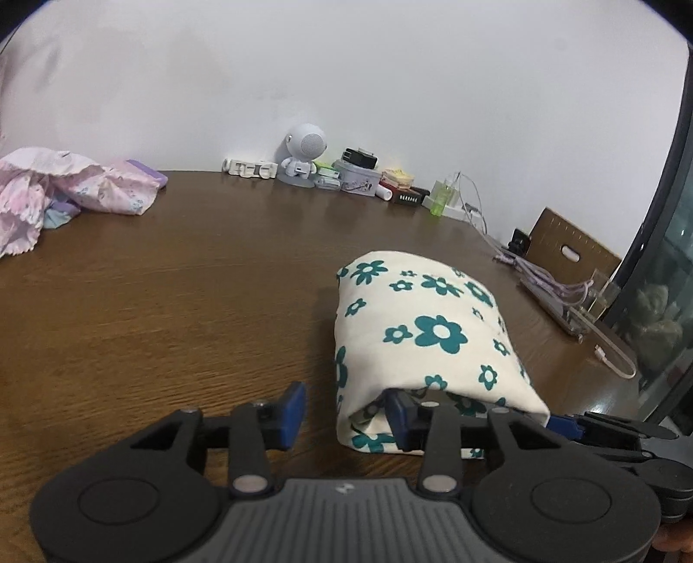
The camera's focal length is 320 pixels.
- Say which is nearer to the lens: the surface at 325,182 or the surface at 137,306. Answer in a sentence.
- The surface at 137,306 is nearer the lens.
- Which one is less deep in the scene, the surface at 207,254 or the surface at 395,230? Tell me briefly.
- The surface at 207,254.
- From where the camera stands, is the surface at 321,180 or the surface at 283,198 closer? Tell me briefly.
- The surface at 283,198.
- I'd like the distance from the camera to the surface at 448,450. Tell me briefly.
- Around 7.5 cm.
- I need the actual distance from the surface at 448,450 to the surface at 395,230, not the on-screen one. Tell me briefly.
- 52.9 cm or so.
